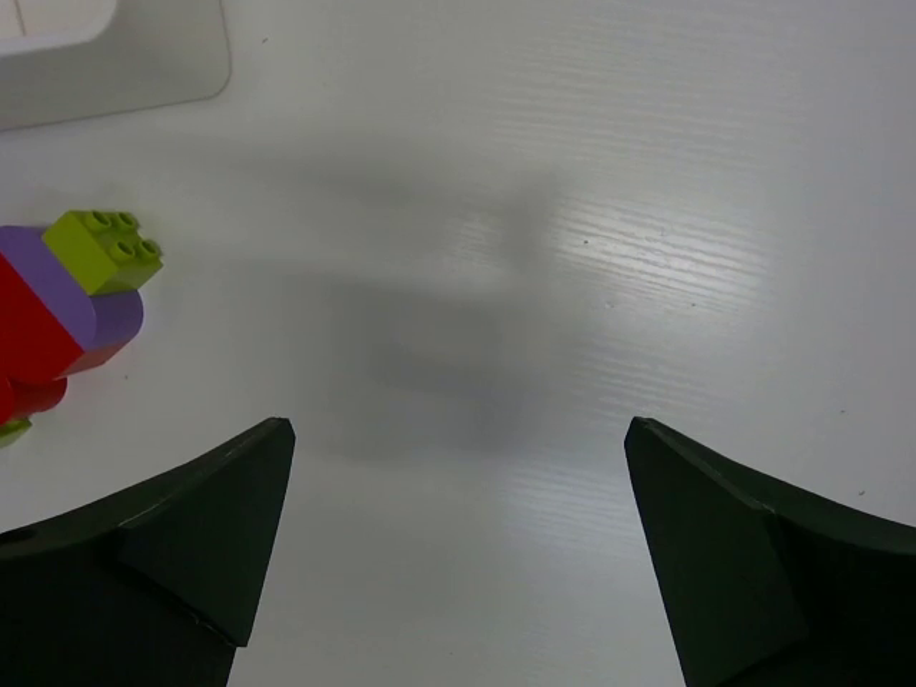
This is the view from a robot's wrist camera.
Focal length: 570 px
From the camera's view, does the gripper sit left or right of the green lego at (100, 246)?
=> right
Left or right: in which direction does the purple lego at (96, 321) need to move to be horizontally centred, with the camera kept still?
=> right
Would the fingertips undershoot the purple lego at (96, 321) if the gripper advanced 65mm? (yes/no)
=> yes
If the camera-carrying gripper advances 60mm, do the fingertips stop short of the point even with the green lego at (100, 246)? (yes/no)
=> yes
